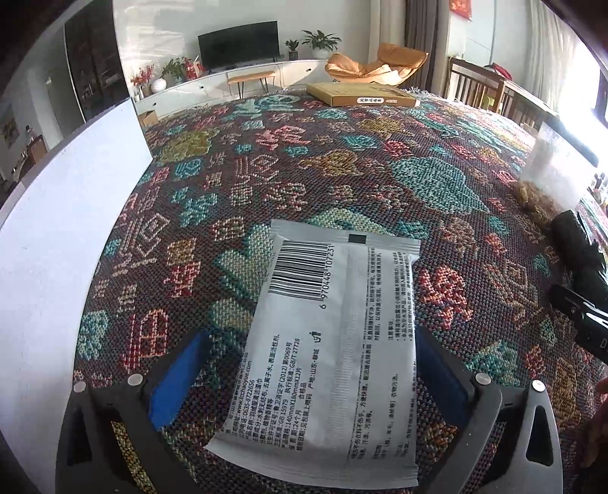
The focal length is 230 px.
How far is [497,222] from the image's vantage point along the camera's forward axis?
0.536ft

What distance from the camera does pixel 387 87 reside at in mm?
376

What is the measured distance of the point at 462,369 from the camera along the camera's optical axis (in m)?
0.066

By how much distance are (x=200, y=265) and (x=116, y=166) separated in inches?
6.67

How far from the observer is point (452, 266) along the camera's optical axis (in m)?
0.137

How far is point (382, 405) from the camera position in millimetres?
72

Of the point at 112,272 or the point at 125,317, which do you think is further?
the point at 112,272

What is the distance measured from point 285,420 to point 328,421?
0.052ft

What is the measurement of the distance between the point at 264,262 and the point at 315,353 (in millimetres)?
73

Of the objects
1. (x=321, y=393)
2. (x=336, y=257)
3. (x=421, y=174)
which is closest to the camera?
(x=321, y=393)

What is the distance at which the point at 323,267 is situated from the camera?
0.357 feet

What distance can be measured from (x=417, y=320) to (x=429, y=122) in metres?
0.345

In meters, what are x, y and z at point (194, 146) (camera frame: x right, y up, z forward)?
(-0.150, 0.152, 0.257)

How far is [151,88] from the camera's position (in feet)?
5.505

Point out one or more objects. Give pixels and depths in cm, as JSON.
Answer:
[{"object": "patterned cloth", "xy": [342, 160], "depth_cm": 21.4}, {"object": "wipes packet", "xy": [334, 334], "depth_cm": 9.0}]

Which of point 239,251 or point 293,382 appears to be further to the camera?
point 239,251

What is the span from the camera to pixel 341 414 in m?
0.071

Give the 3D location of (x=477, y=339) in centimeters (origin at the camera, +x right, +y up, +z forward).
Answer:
(10.1, -4.7, 10.7)
